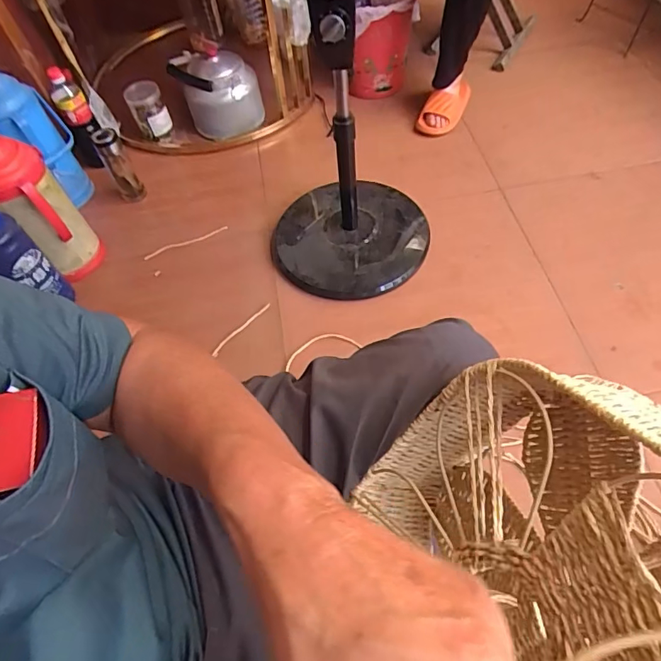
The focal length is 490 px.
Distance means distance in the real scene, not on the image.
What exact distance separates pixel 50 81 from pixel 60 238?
40.0 cm

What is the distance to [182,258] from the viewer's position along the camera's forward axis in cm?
118.6

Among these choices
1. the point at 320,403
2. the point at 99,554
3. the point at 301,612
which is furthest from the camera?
the point at 320,403

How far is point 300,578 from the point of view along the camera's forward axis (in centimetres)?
18.7

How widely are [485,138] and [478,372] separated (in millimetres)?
1216

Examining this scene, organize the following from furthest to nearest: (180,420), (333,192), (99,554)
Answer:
(333,192) > (99,554) > (180,420)

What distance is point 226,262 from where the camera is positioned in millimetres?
1166

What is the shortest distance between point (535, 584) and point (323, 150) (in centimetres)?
117.0

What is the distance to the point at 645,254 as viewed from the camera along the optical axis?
104.6 centimetres

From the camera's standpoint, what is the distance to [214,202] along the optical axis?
49.25 inches

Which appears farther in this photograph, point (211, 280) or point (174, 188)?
point (174, 188)

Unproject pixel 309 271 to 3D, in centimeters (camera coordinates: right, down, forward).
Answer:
(-5.3, -15.1, 123.4)

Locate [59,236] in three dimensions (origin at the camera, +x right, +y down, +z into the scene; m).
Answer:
(-0.568, -0.197, 1.022)

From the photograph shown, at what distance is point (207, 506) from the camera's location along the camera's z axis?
0.439 metres

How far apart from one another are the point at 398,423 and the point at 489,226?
0.853m

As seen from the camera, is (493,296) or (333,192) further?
(333,192)

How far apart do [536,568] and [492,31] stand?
1700mm

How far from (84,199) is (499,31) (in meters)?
1.395

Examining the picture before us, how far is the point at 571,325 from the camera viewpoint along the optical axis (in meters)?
1.045

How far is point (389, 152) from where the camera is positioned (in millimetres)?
1307

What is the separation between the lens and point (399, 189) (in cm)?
121.3

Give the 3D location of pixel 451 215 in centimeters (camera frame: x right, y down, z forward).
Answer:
(29.4, -27.9, 118.2)

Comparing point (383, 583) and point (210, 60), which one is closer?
point (383, 583)
